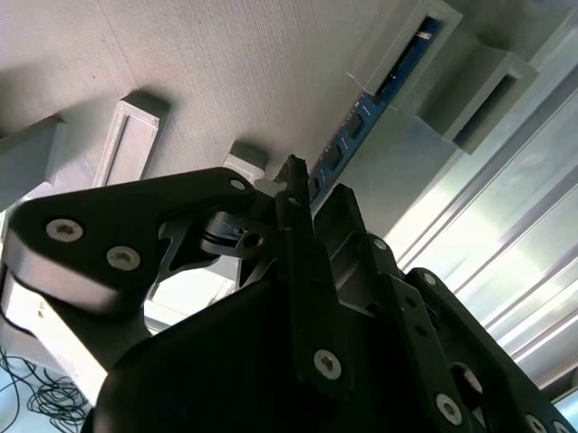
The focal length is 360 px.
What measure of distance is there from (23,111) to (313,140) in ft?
0.414

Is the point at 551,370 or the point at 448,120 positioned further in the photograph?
the point at 551,370

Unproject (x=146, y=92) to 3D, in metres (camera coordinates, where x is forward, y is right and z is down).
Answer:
(0.148, -0.059, -0.051)

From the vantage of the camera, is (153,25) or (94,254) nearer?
(94,254)

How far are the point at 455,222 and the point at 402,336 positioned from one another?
12.7 centimetres

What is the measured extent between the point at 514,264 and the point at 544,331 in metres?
0.068

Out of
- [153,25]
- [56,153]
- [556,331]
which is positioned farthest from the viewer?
[556,331]

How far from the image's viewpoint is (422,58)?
0.118 m

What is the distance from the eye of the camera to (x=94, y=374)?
62 millimetres

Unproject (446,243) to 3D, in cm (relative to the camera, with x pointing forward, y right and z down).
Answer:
(19.7, 8.6, 1.5)

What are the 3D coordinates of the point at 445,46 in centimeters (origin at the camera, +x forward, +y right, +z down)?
(14.0, 6.2, -6.7)

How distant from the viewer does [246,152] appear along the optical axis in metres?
0.159

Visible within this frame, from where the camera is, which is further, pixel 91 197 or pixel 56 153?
pixel 56 153

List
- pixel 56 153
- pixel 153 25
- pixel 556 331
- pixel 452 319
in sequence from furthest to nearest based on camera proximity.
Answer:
pixel 556 331 → pixel 56 153 → pixel 153 25 → pixel 452 319

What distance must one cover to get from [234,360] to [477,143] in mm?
121

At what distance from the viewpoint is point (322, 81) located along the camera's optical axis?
0.478ft

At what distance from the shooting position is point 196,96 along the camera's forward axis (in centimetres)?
14.9

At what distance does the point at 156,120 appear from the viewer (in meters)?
0.143

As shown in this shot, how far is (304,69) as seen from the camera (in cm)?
14.3

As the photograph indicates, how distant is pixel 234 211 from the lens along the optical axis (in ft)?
0.357

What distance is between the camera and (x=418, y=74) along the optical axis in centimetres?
12.3

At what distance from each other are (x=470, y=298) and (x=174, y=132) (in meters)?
0.193
